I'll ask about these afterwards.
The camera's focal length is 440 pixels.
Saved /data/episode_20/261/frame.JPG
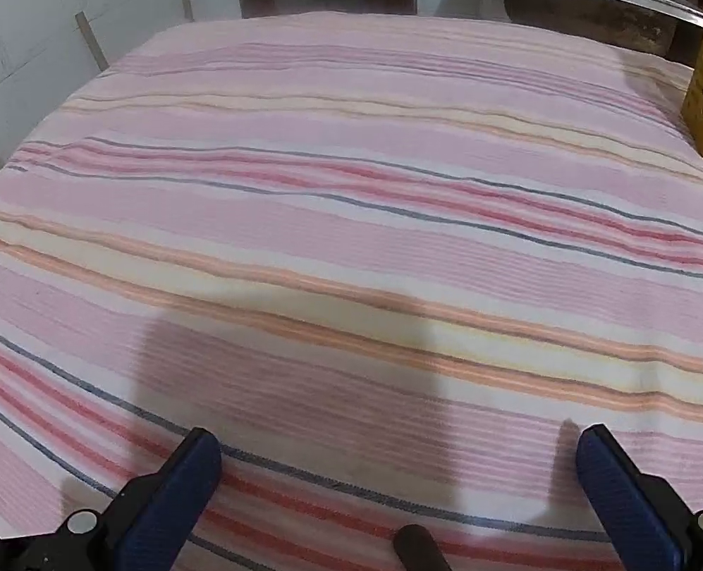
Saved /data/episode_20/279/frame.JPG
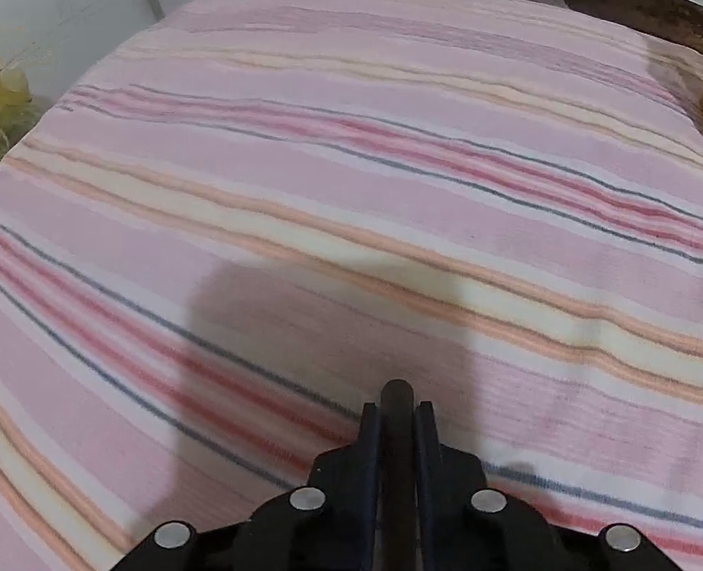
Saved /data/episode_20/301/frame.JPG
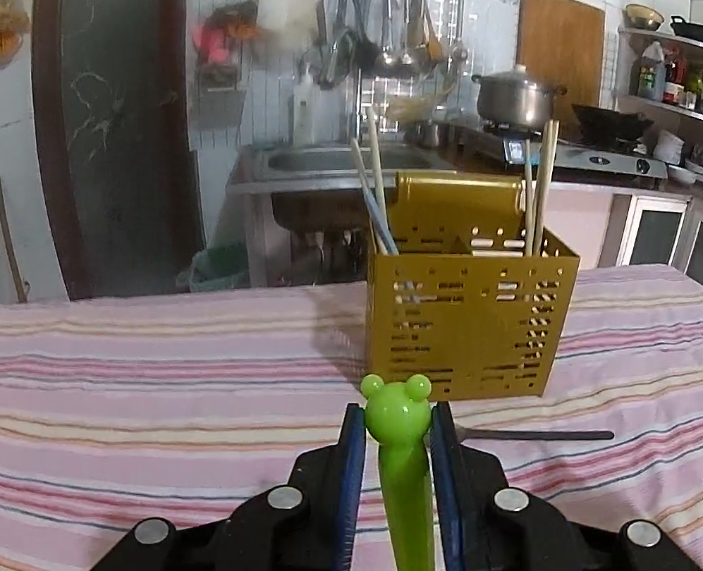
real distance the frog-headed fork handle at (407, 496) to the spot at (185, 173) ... 159.0 cm
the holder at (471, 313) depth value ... 30.4 cm
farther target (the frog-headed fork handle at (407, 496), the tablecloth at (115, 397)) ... the tablecloth
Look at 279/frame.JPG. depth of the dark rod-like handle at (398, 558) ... 9.1 cm
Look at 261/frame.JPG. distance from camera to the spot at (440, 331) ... 13.8 cm
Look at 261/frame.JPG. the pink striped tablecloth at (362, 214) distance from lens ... 17.5 cm
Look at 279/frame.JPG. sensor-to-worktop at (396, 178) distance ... 18.5 cm
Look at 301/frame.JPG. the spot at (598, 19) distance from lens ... 140.2 cm
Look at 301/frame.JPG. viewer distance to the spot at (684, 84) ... 138.5 cm
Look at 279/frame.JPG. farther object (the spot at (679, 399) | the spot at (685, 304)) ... the spot at (685, 304)
